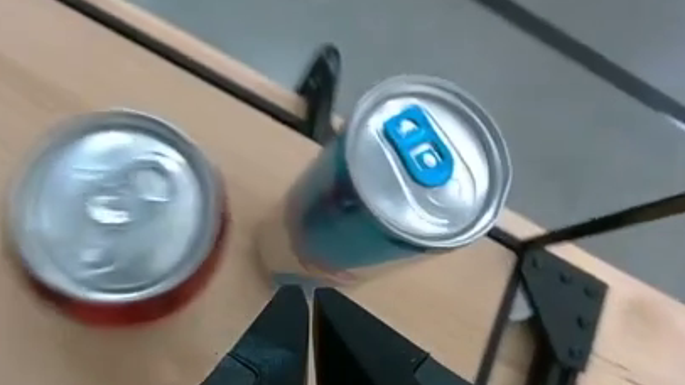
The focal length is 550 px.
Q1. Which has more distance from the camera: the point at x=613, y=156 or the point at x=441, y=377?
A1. The point at x=613, y=156

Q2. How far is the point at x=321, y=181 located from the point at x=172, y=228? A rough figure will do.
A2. Approx. 5 centimetres

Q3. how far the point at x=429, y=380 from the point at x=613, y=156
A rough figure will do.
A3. Approx. 164 centimetres

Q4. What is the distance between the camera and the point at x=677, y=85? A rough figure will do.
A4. Approx. 172 centimetres

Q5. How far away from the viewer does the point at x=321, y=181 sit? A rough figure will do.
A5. Approx. 17 centimetres

